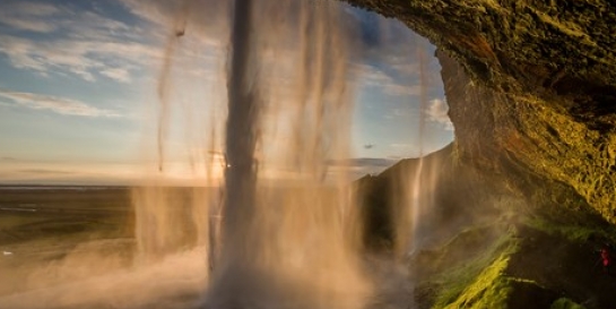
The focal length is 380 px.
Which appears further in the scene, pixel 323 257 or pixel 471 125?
pixel 323 257

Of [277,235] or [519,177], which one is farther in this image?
[277,235]

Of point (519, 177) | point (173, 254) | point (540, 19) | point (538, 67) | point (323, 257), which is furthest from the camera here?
point (173, 254)

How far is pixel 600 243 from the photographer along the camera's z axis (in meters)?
17.6

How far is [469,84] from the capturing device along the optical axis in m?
23.6

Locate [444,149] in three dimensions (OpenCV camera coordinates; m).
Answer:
(18.09, -0.58, 48.55)

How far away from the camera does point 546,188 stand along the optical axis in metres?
19.6

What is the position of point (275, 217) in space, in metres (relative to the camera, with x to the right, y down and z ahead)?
(-2.23, 4.50, 26.96)

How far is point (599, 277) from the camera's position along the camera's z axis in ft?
49.7

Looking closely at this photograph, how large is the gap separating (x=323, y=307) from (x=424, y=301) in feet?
18.6

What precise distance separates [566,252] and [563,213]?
10.1ft

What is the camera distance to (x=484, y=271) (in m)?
18.9

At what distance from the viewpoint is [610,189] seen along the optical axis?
12025mm

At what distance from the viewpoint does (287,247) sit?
27749mm

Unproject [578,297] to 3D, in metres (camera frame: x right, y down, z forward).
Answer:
(10.70, 5.64, 13.90)

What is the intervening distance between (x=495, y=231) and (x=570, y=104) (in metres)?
20.5

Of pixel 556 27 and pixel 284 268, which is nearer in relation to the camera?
pixel 556 27

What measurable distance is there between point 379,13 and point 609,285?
47.1ft

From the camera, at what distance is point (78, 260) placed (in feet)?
121

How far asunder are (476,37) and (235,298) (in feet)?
61.0

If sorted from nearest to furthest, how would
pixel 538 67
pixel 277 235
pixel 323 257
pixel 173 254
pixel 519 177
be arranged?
pixel 538 67 → pixel 519 177 → pixel 277 235 → pixel 323 257 → pixel 173 254

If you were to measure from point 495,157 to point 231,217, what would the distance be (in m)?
17.5

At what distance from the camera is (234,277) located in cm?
2327
